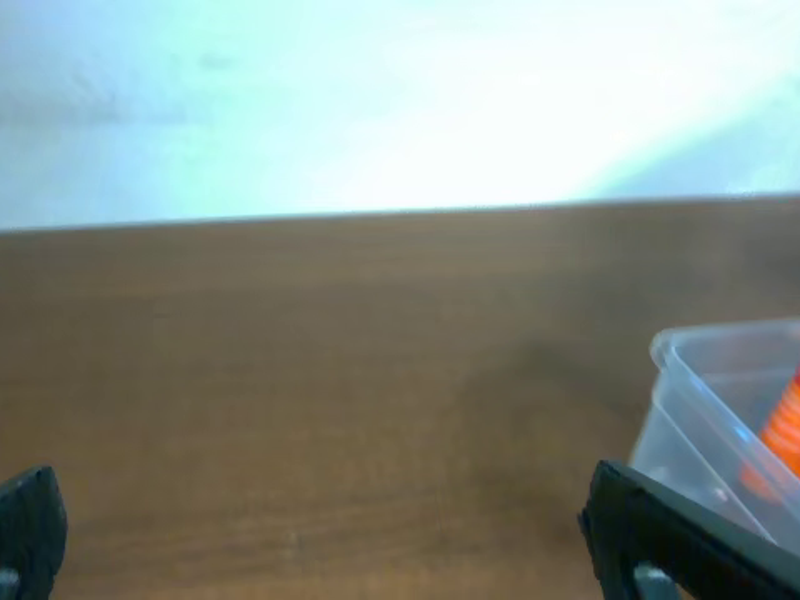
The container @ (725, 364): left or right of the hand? Right
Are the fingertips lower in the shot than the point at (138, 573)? No
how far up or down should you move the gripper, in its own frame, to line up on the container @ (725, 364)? 9.4 centimetres down
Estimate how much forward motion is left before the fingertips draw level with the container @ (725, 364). Roughly 18.8 centimetres
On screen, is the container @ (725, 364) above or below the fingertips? Above
